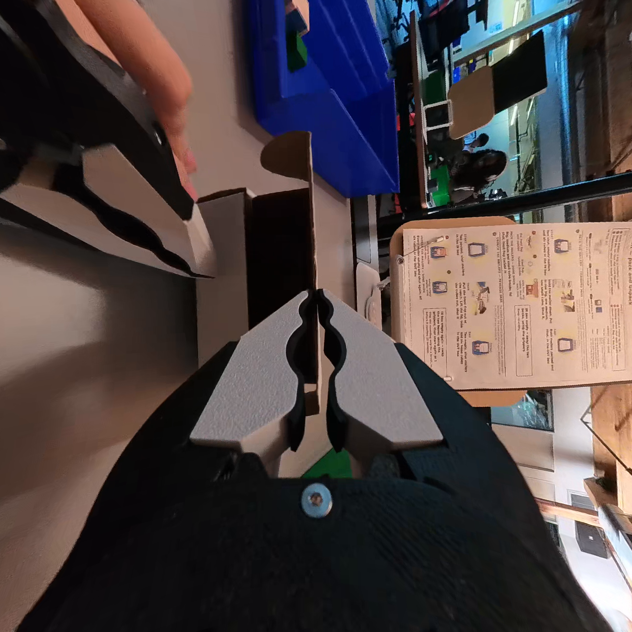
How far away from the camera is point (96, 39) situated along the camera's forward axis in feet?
0.300

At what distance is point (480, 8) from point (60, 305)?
6.067 meters

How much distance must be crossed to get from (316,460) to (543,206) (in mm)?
856

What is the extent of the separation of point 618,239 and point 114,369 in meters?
0.767

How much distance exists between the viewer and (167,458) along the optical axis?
0.196 ft

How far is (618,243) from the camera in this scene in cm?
48.0

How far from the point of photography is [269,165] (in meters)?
0.161

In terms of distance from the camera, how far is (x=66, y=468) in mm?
158

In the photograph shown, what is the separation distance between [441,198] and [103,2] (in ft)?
7.175

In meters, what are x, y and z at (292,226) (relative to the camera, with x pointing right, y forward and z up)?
(-0.016, 0.174, 0.059)

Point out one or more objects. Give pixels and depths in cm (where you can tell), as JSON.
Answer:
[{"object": "pale tabletop", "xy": [85, 342], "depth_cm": 16.8}, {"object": "blue bin", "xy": [342, 119], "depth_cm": 30.2}, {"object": "board", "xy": [513, 301], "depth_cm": 47.2}, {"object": "raised brown lid", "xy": [313, 222]}]

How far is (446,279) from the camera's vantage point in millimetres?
477

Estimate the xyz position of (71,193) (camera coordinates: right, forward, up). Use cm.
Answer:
(-10.4, 11.3, 5.2)

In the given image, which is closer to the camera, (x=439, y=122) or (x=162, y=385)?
(x=162, y=385)

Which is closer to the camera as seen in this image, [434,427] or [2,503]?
[434,427]

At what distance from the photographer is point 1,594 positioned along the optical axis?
0.134 m

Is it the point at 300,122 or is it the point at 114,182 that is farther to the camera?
the point at 300,122

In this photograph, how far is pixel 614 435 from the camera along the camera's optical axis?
480.6cm
